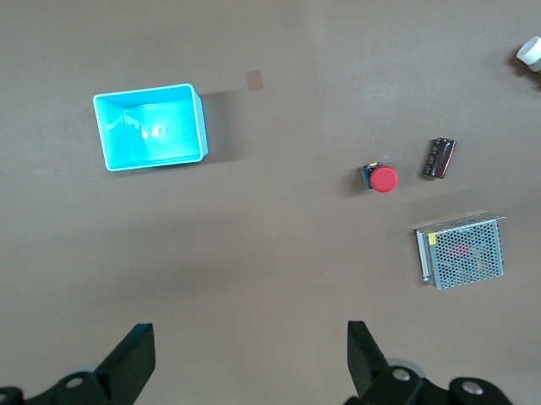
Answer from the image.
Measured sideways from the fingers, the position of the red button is 169 mm to the right.
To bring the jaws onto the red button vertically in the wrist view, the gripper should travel 76 mm up.
